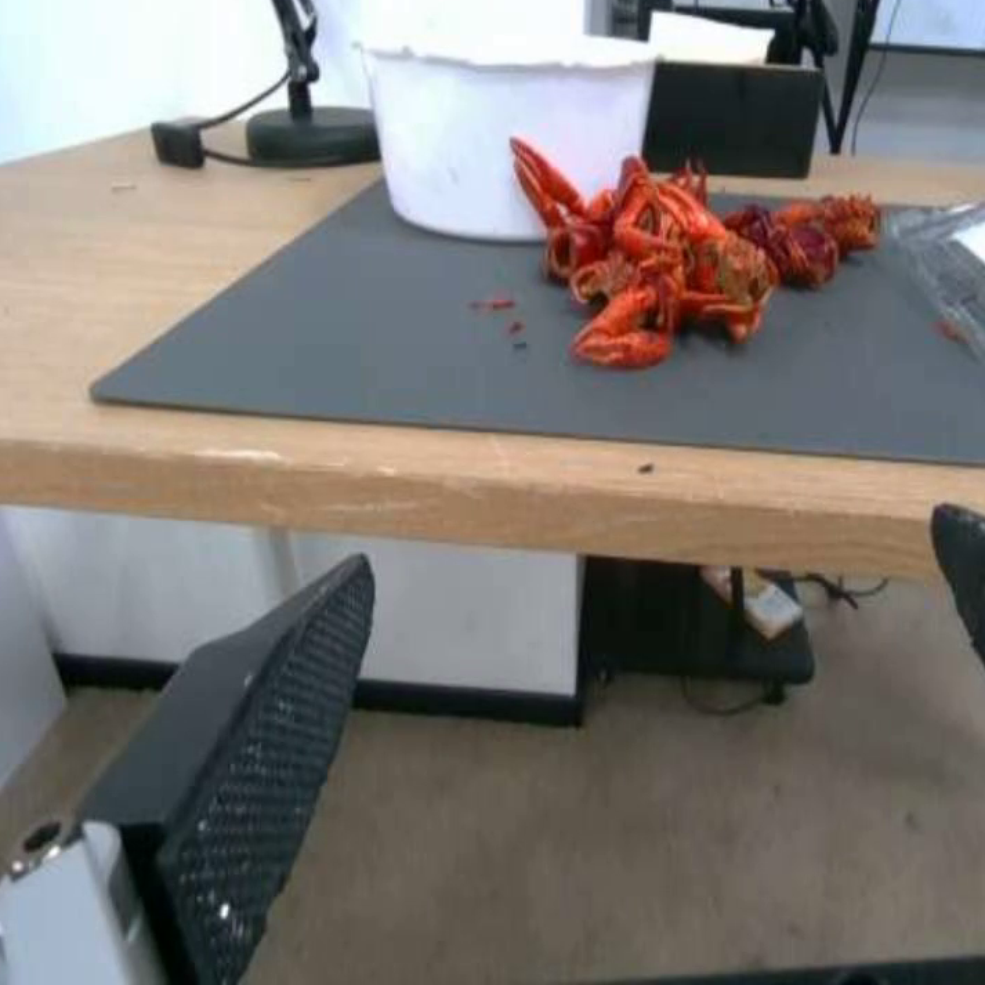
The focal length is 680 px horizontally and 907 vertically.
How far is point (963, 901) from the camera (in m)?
1.002
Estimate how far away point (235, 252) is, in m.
0.431
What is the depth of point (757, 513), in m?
0.236
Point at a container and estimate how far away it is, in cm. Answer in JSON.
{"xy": [452, 98], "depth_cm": 41.4}
